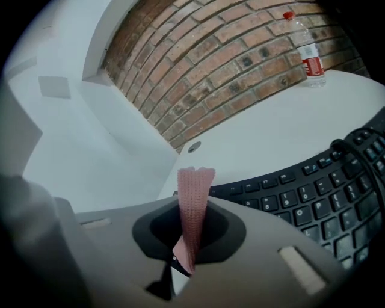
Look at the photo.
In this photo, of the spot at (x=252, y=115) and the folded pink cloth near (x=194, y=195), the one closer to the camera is the folded pink cloth near (x=194, y=195).
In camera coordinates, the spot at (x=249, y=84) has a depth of 24.8 cm.
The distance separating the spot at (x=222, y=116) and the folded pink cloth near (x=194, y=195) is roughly 35.0 cm.
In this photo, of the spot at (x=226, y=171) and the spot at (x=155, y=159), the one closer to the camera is the spot at (x=226, y=171).
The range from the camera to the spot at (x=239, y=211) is 6.6 cm.
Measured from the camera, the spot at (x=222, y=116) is 35.0 cm away.
